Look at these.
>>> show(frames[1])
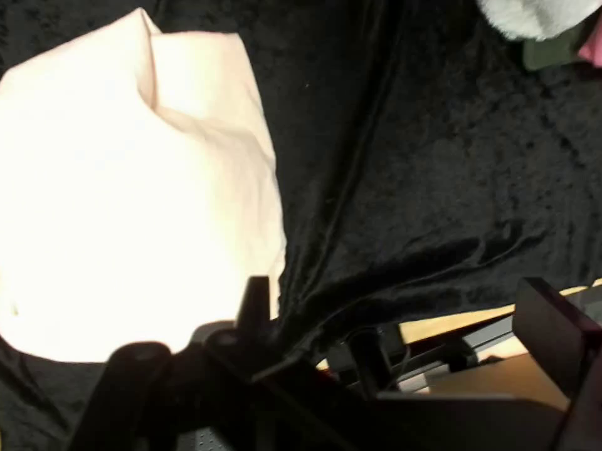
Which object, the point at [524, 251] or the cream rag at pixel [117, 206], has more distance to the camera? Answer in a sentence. In this photo, of the point at [524, 251] and the cream rag at pixel [117, 206], the more distant one is the point at [524, 251].
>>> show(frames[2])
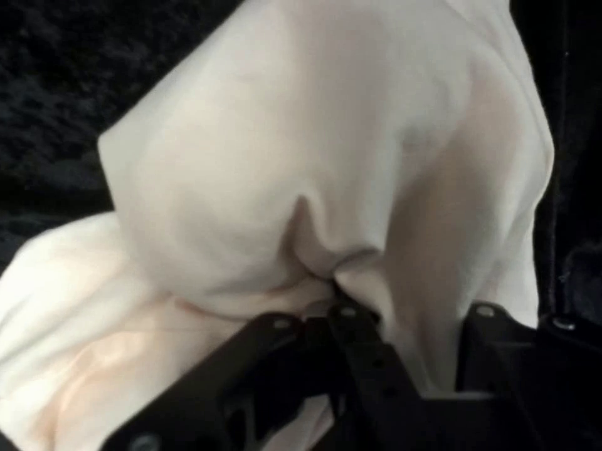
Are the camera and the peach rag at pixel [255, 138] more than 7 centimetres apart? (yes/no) Yes.
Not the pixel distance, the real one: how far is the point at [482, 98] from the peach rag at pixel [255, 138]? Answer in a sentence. A string stretched from the point at [482, 98] to the peach rag at pixel [255, 138] would measure 7 centimetres.
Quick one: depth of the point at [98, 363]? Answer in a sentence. Along the camera's viewing axis, the point at [98, 363] is 14 centimetres out.
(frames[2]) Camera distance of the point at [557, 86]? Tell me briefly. The depth of the point at [557, 86] is 18 centimetres.
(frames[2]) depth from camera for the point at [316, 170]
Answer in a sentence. From the lens, the point at [316, 170] is about 13 centimetres away.
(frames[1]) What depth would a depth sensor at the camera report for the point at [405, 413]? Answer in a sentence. The z-distance from the camera to the point at [405, 413] is 9 centimetres.
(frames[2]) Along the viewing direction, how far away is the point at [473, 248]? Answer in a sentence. The distance between the lens and the point at [473, 248] is 14 centimetres.
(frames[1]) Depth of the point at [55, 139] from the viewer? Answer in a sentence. By my estimate, the point at [55, 139] is 30 centimetres from the camera.
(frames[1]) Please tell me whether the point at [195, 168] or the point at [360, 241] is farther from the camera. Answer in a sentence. Of the point at [195, 168] and the point at [360, 241], the more remote from the camera is the point at [360, 241].
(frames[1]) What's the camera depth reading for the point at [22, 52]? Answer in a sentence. The distance from the camera to the point at [22, 52] comes out to 32 centimetres.
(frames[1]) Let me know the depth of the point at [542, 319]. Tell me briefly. The depth of the point at [542, 319] is 14 centimetres.
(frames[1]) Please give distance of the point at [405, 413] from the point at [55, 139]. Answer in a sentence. The distance from the point at [405, 413] to the point at [55, 139] is 29 centimetres.
